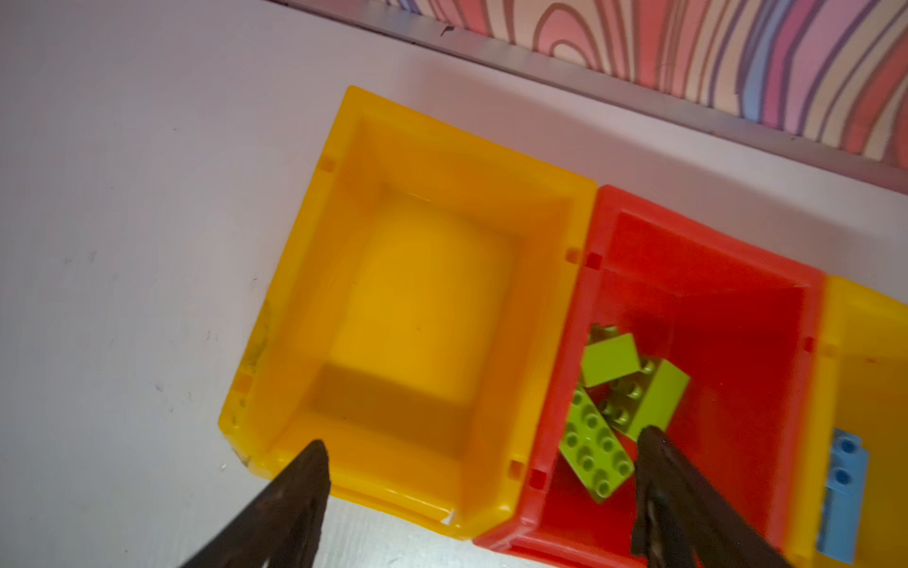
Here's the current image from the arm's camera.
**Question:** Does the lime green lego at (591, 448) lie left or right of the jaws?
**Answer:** right

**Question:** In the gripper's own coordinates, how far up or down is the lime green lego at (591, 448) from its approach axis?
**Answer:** 7.3cm down

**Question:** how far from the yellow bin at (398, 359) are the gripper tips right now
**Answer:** about 11.5cm

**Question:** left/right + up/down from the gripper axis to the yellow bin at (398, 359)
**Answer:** 3.5cm left, then 4.7cm down

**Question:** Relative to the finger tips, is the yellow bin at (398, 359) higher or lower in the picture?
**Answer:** higher

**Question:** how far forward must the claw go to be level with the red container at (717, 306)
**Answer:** about 10.4cm

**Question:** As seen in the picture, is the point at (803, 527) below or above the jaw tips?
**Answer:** below

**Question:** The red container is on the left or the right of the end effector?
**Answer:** right

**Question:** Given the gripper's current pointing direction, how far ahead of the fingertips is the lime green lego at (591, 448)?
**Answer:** about 5.8cm

